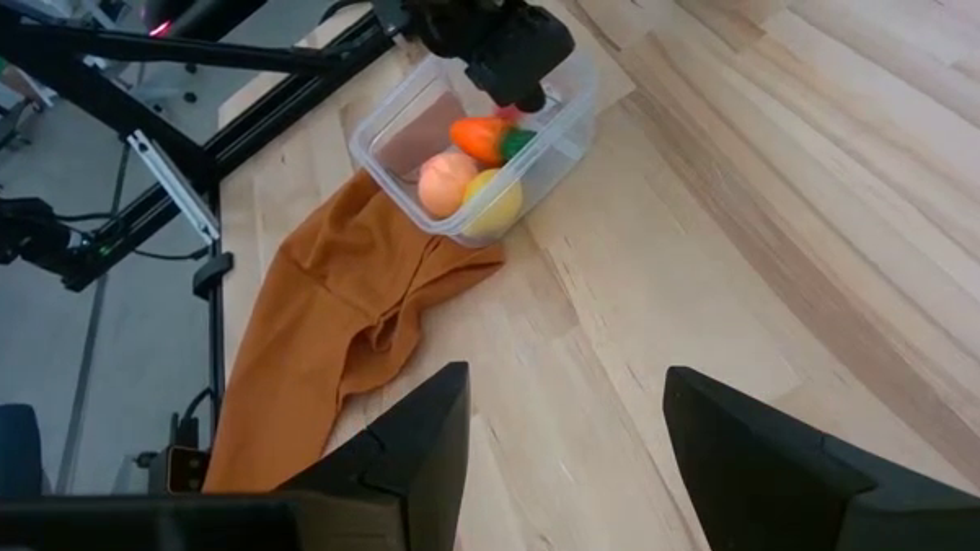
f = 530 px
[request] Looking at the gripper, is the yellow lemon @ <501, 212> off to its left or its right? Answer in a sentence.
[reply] I'd say left.
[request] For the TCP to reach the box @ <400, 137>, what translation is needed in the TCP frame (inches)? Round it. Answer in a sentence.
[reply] That's 4 inches to the left, 1 inch up and 16 inches forward.
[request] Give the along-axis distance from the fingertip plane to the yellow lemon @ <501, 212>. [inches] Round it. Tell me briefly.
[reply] 12 inches in the pointing direction.
